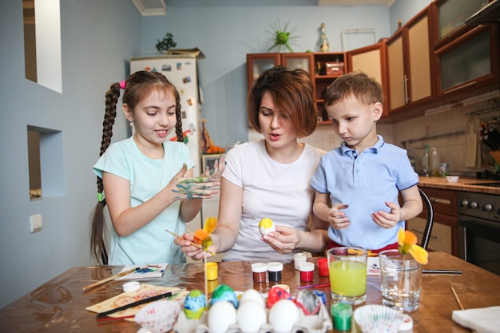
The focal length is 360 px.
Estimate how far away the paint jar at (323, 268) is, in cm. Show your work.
Edges: (321, 257), (324, 276)
Actual size ≈ 5.4 cm
Apparent size = √((324 - 321)² + (276 - 257)²) = 19 px
Distance from the camera = focal length × actual size / apparent size = 360 × 5.4 / 19 = 102.3 cm
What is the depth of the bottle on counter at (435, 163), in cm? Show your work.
Edges: (434, 147), (434, 176)
Actual size ≈ 30.4 cm
Apparent size = 176 - 147 = 29 px
Distance from the camera = focal length × actual size / apparent size = 360 × 30.4 / 29 = 377.4 cm
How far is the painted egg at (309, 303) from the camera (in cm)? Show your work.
Edges: (298, 292), (318, 312)
Actual size ≈ 5.7 cm
Apparent size = √((318 - 298)² + (312 - 292)²) = 28 px
Distance from the camera = focal length × actual size / apparent size = 360 × 5.7 / 28 = 73.3 cm
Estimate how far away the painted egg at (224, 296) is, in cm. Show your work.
Edges: (210, 302), (238, 302)
Actual size ≈ 5.7 cm
Apparent size = 238 - 210 = 28 px
Distance from the camera = focal length × actual size / apparent size = 360 × 5.7 / 28 = 73.3 cm
